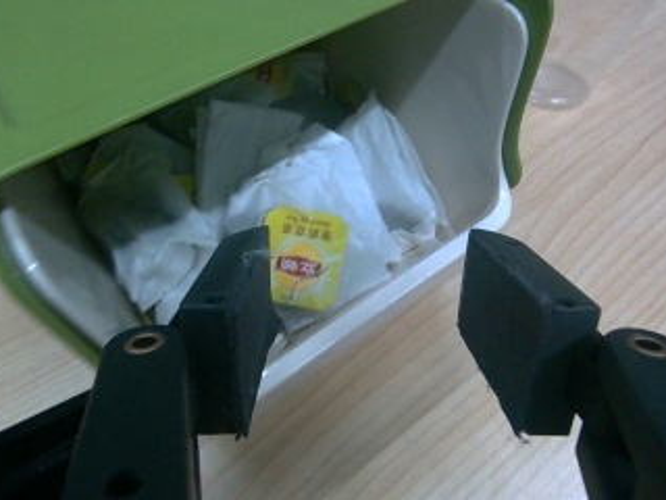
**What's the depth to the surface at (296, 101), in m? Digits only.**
0.195

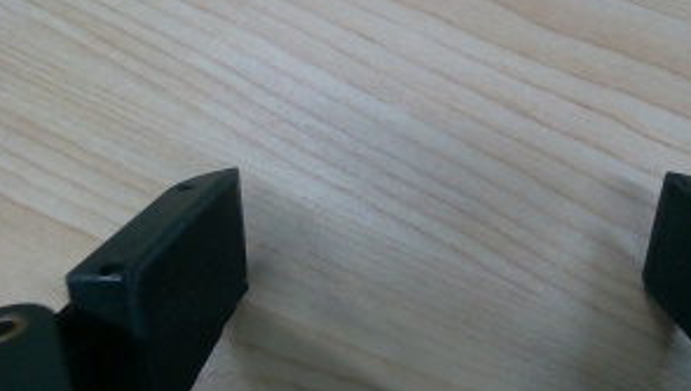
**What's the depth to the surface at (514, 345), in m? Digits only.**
0.095

